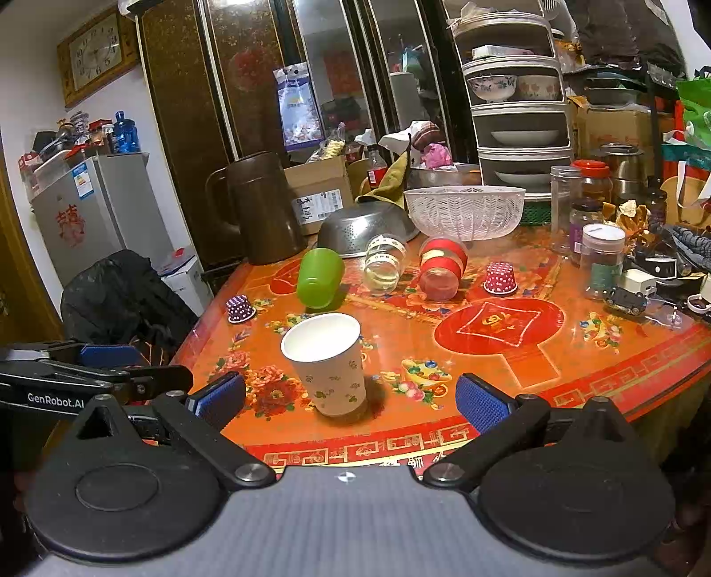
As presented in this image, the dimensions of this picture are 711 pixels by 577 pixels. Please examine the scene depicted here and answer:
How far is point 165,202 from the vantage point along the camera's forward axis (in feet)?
5.732

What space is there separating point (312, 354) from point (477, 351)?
0.186 metres

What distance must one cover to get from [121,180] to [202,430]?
1812 mm

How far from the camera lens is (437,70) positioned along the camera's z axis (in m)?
1.128

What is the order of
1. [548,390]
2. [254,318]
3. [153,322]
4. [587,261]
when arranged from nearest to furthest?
[548,390] < [587,261] < [254,318] < [153,322]

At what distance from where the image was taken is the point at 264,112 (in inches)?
46.14

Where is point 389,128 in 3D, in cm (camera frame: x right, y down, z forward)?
(16.1, -69.9, 125.4)

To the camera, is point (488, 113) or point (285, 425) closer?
point (285, 425)

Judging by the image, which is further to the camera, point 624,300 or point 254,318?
point 254,318

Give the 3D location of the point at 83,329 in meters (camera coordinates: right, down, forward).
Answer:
(-0.979, 0.125, 0.916)

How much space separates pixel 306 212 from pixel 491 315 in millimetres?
626

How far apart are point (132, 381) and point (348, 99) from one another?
1.351 metres

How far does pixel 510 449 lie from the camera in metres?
0.064

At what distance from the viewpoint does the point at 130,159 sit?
1435 mm

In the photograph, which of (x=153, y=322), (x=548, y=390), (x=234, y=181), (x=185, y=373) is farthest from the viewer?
(x=153, y=322)

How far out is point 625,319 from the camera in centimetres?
30.7

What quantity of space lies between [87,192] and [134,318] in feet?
2.281

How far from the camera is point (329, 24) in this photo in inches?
40.39

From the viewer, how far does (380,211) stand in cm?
70.1

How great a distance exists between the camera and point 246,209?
2.392 feet

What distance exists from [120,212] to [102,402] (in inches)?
65.34

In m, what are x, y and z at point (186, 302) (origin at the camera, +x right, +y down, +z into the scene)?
(-0.739, 0.029, 1.360)
